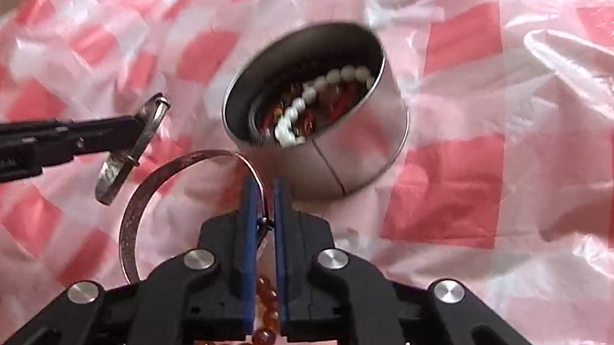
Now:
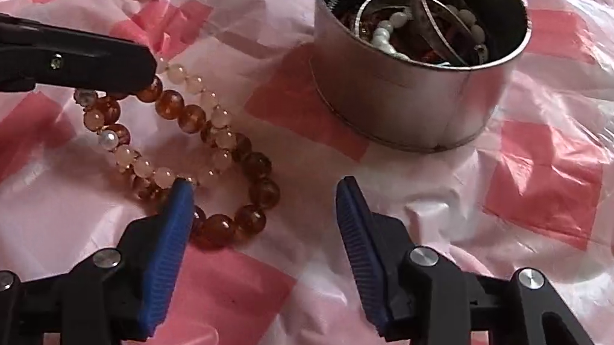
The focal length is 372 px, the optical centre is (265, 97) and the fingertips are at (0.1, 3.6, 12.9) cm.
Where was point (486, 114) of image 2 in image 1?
[389, 148]
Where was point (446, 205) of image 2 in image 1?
[347, 241]
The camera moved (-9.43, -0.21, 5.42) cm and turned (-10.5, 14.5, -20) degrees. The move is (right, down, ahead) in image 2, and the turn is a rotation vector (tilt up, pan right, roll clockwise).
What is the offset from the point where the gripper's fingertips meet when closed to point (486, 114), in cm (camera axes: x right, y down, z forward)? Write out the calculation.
In image 1: (389, 148)
Lens distortion: too large to triangulate
Depth by eye ≈ 13.5 cm
Right of the camera ≈ 9.2 cm
Down from the camera ≈ 0.7 cm
From the fingertips = (right, down, depth) − fingertips = (9.2, 0.7, 13.5) − (0.1, 3.6, 12.9) = (9.1, -2.9, 0.6) cm
Between the fingers? no
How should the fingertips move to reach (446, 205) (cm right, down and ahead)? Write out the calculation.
In image 1: (347, 241)
Lens distortion: too large to triangulate
Depth by eye ≈ 12.6 cm
Right of the camera ≈ 6.9 cm
Down from the camera ≈ 4.1 cm
From the fingertips = (right, down, depth) − fingertips = (6.9, 4.1, 12.6) − (0.1, 3.6, 12.9) = (6.8, 0.5, -0.3) cm
Between the fingers? no
